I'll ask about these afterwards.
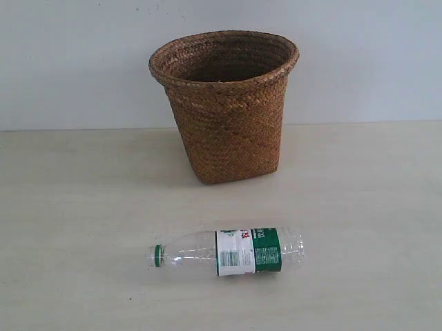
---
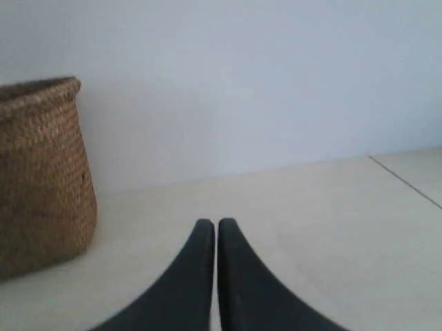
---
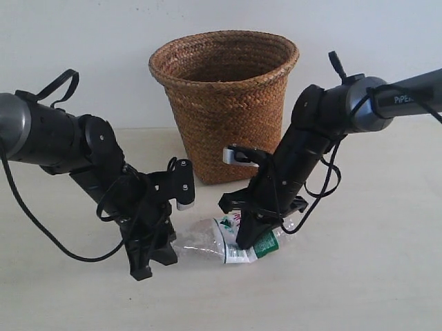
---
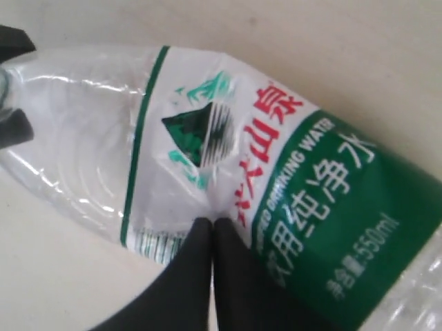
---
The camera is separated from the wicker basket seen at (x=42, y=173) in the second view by 0.451 meters.
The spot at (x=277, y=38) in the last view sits 0.112 meters from the camera.
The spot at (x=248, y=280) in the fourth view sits 0.077 meters from the camera.
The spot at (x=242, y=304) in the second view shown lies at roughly 0.067 meters from the camera.
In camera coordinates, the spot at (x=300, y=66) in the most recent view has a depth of 0.111 meters.
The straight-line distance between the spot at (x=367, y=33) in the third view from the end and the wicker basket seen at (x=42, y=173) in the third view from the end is 0.573 meters.
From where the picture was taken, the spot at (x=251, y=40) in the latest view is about 0.116 meters away.
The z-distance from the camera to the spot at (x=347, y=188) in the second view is 0.600 meters.
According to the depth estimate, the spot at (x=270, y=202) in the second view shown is 0.588 meters from the camera.
